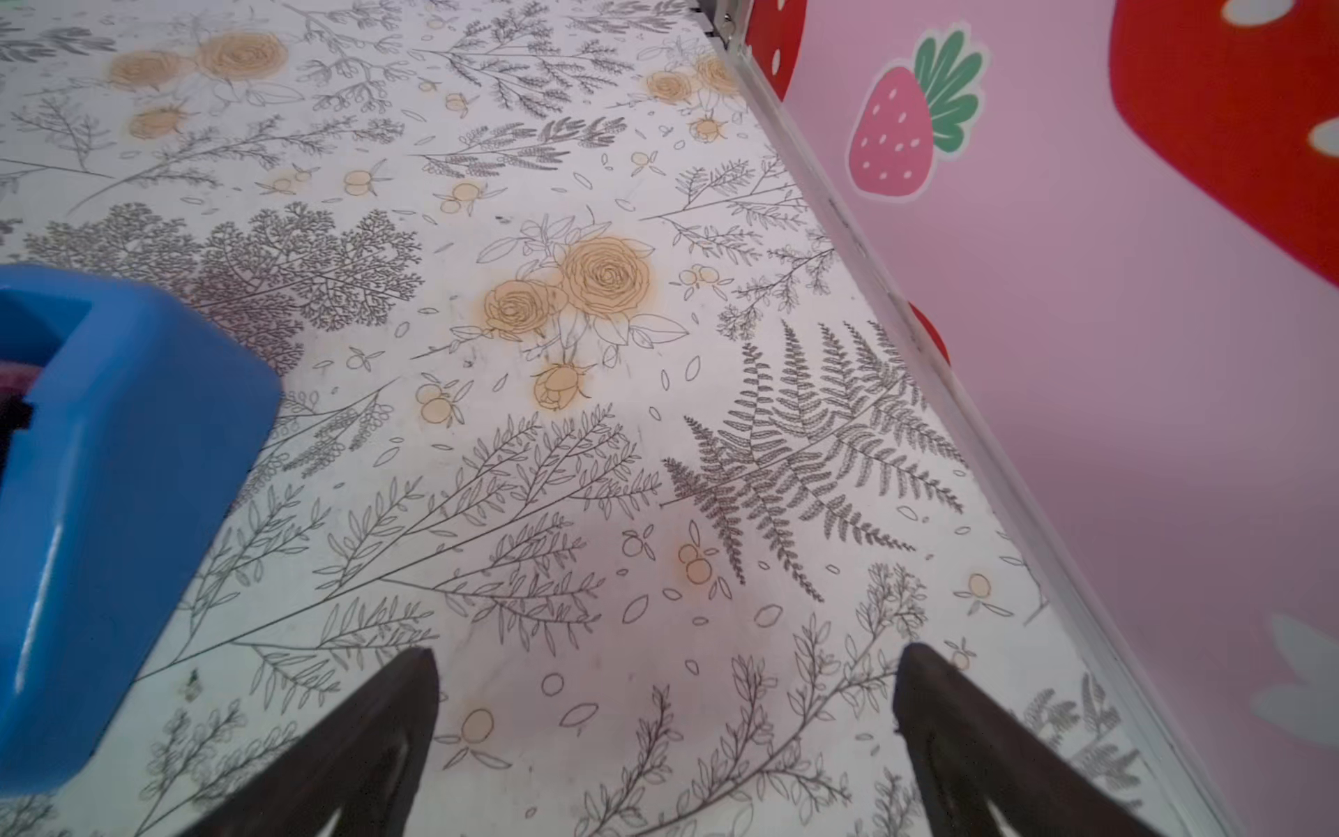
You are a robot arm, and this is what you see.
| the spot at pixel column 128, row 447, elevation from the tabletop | 4 cm |
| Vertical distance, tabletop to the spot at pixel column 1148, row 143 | 8 cm |
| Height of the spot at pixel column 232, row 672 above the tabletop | 0 cm |
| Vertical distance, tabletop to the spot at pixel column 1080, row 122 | 7 cm |
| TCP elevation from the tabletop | 6 cm |
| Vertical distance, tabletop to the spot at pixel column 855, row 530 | 0 cm |
